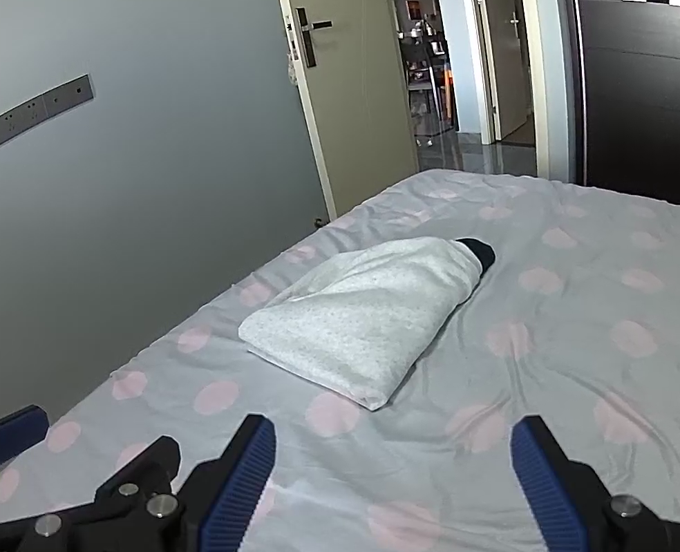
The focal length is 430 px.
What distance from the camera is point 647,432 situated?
34.0 cm

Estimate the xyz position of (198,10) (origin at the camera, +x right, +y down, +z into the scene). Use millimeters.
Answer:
(-549, -982, 1285)

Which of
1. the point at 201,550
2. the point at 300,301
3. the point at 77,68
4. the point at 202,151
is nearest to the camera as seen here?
the point at 201,550

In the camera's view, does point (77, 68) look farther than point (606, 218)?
Yes

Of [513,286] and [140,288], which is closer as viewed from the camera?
[513,286]

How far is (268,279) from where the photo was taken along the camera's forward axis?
0.83 m

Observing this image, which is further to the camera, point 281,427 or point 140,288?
point 140,288

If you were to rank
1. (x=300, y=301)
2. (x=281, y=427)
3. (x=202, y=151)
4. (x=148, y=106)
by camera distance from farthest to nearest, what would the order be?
1. (x=202, y=151)
2. (x=148, y=106)
3. (x=300, y=301)
4. (x=281, y=427)

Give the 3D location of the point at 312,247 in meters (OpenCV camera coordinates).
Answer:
(-0.059, -0.060, 0.905)

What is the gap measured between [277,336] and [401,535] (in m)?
0.33

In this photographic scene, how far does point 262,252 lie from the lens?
1787 mm

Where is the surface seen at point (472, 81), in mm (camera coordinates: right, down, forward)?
(949, -1488, 2849)

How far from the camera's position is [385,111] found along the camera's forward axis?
1.97m

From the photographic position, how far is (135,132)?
4.241 feet

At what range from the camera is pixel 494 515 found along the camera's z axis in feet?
1.07

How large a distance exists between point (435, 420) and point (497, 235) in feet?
1.50

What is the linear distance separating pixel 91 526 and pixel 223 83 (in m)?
1.63

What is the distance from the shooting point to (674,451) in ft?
1.01

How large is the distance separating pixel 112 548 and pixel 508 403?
44.1 cm

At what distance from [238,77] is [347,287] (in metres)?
1.23

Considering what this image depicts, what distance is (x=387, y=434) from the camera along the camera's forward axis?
0.45 metres

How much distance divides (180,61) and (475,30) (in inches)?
87.93

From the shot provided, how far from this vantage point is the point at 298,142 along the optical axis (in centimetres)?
174.9
